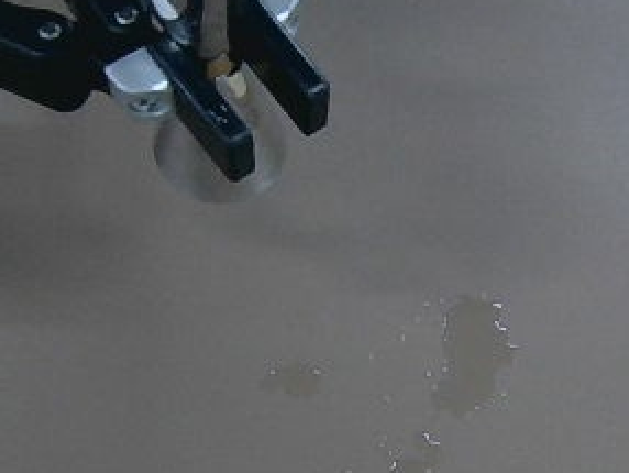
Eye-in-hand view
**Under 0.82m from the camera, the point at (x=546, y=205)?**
Yes

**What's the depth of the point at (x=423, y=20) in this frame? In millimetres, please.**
Maybe 569mm.

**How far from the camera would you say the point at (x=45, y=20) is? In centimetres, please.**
Roughly 27.6cm from the viewpoint.

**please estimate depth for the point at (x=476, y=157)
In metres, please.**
Approximately 0.510m.

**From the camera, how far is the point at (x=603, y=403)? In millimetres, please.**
It's roughly 426mm from the lens.

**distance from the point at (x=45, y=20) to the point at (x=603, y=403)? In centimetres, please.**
About 27.5cm apart.

